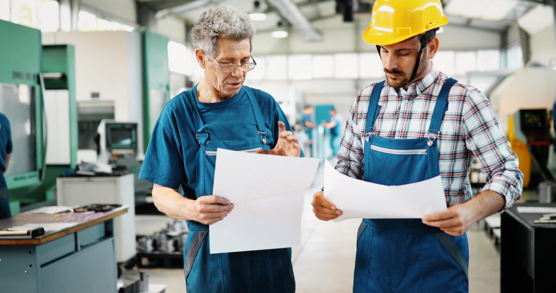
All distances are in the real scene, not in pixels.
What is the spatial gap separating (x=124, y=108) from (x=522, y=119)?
6.27 metres

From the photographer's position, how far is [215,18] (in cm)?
151

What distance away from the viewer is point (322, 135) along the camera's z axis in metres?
15.0

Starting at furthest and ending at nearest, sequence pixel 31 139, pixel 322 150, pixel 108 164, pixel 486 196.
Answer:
pixel 322 150, pixel 108 164, pixel 31 139, pixel 486 196

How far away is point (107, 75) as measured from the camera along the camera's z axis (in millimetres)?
6875

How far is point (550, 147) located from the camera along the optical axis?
7441 mm

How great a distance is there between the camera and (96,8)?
9.83m

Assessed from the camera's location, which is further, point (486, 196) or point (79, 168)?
point (79, 168)

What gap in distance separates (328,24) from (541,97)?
9812 millimetres

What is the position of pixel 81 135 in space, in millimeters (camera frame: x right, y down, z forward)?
(-3067, -165, 7145)

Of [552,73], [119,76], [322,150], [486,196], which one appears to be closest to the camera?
[486,196]

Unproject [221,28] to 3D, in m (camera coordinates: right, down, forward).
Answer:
(-0.18, -0.39, 1.50)

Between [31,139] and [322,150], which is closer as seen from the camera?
[31,139]

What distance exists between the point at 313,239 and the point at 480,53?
13537mm

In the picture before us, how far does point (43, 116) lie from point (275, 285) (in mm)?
4009

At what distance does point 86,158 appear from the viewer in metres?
7.05

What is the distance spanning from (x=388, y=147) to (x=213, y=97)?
63cm

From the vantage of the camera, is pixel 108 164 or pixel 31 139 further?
pixel 108 164

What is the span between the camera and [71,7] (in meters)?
8.83

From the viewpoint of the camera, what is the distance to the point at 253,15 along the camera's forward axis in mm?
12570

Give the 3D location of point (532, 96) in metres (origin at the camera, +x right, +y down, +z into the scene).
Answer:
(5.16, -1.00, 9.27)

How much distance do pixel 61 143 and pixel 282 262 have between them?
4.87 m

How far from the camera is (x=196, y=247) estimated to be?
1.56m
